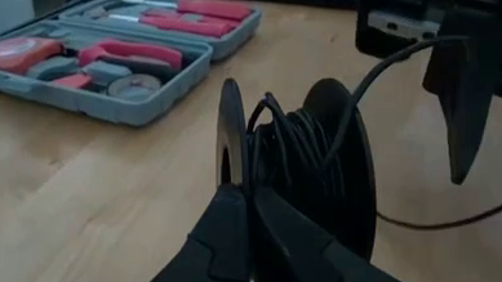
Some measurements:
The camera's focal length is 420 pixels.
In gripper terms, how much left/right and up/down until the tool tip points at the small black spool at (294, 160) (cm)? 1.4 to the right; 0.5 up
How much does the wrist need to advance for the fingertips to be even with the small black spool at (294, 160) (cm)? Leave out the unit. 1.8
